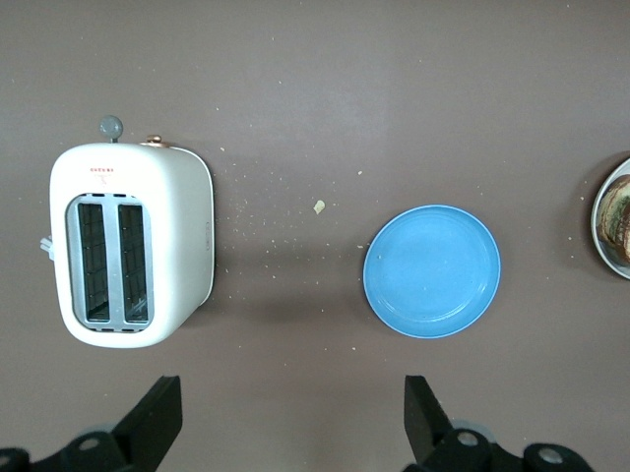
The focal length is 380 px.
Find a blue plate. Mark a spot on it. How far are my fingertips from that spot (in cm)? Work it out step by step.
Where the fingertips would meet: at (294, 384), depth ≈ 16.4 cm
Blue plate: at (431, 269), depth ≈ 56.2 cm
Ahead = object depth - fingertip depth = 56.2 - 16.4 = 39.8 cm
Right of the fingertips ≈ 17.8 cm
Down from the fingertips ≈ -1.8 cm
Total distance = sqrt(ahead^2 + right^2 + down^2) = sqrt(39.8^2 + 17.8^2 + (-1.8)^2) = 43.6 cm
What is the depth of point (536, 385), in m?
0.60
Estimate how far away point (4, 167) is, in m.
0.54
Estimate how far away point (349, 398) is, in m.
0.60
